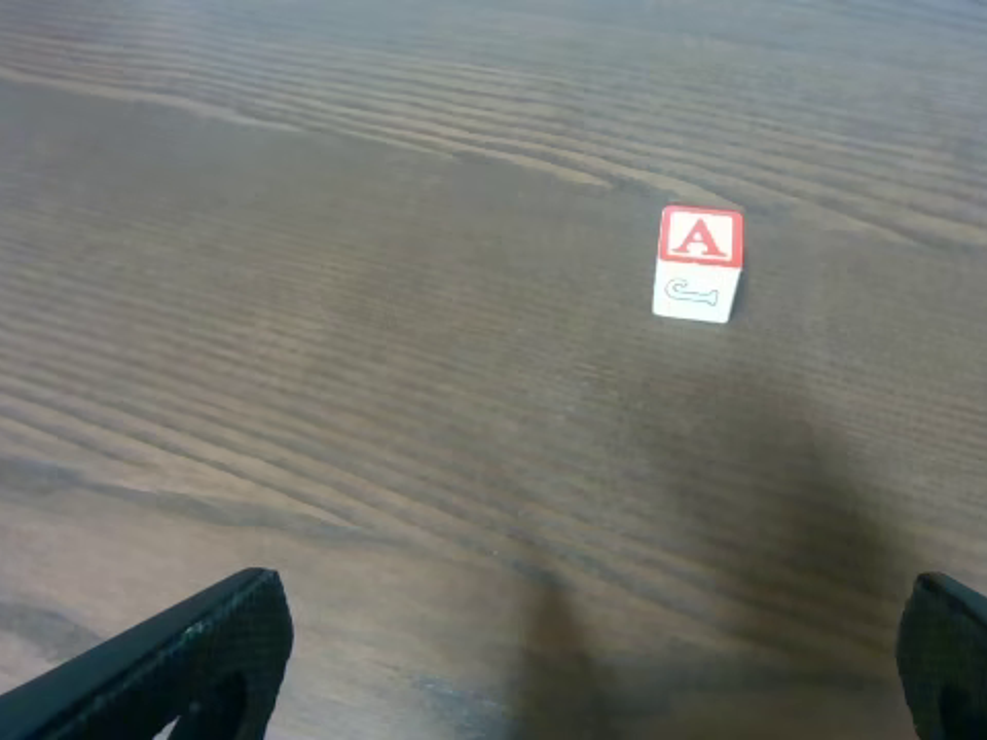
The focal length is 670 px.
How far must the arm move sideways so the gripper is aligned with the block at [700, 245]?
right by 4.0 centimeters
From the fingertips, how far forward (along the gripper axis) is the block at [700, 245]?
16.5 centimeters
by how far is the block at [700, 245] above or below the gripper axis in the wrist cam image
up by 0.7 centimeters
